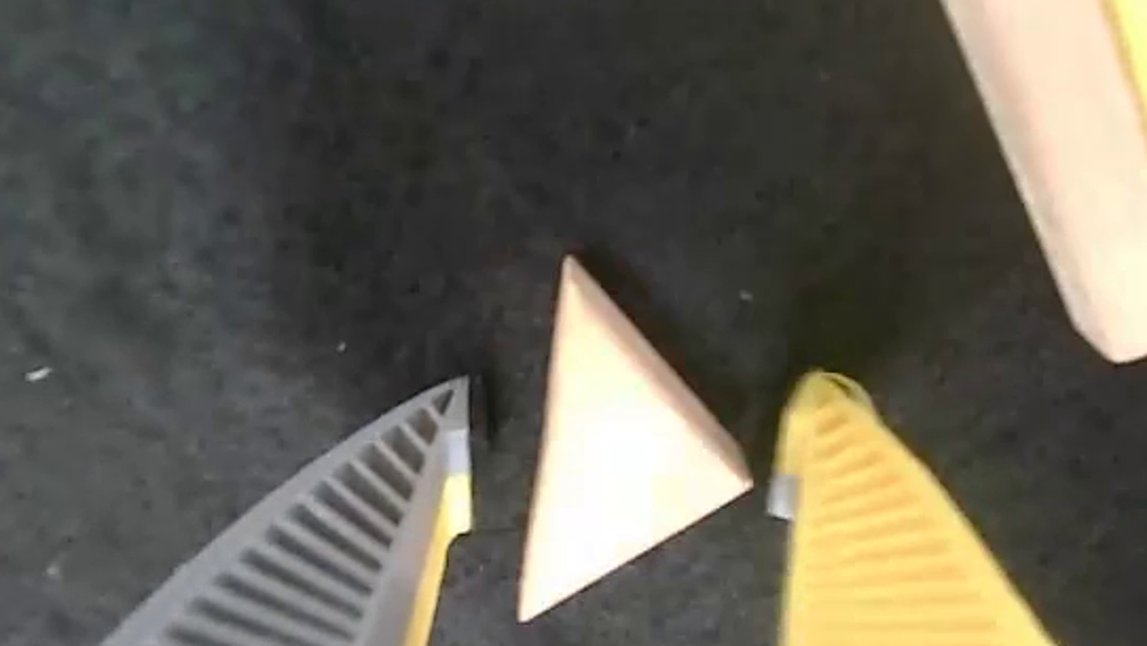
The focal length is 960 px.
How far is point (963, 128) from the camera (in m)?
0.101
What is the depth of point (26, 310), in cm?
10.5
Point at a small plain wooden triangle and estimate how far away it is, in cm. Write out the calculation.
Position in the image: (616, 443)
Opposite edges: (542, 439), (748, 466)
Apparent size = sqrt((748 - 542)^2 + (466 - 439)^2) = 208 px
Actual size ≈ 2.4 cm
Distance from the camera = focal length * actual size / apparent size = 960 * 2.4 / 208 = 11.1 cm
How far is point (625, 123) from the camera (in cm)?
9.9
